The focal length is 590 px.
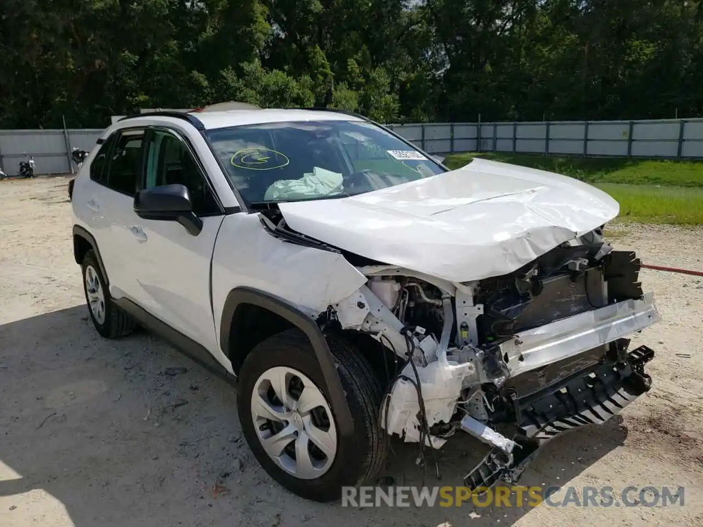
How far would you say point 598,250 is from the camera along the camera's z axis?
3369 mm

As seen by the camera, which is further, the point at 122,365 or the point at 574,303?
the point at 122,365

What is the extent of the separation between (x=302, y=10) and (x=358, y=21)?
3.98 meters

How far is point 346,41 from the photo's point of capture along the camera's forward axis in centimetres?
3947

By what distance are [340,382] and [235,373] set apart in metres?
1.03

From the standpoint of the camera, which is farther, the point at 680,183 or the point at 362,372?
the point at 680,183

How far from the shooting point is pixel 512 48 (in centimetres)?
4438

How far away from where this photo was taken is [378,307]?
2.67 m

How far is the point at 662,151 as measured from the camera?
27.6 meters

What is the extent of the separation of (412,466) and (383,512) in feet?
1.29

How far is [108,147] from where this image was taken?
5148 millimetres

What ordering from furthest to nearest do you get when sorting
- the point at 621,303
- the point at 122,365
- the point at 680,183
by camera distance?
the point at 680,183 > the point at 122,365 > the point at 621,303

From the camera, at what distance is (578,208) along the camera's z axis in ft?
10.8

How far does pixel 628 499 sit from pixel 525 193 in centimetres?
172

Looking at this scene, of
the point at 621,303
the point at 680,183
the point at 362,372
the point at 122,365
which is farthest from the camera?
the point at 680,183

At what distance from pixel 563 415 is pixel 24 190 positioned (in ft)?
65.8

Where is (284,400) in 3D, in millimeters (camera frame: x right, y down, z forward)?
(-346, 704, 3051)

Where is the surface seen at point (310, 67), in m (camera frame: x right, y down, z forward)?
(-2.60, -12.45, 37.75)

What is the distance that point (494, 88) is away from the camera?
43.2 meters

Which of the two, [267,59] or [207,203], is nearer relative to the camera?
[207,203]

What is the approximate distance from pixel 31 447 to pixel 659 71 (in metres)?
40.0

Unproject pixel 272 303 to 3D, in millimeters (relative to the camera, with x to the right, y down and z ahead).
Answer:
(-388, 196, 2926)

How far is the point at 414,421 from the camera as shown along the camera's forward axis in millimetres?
2598
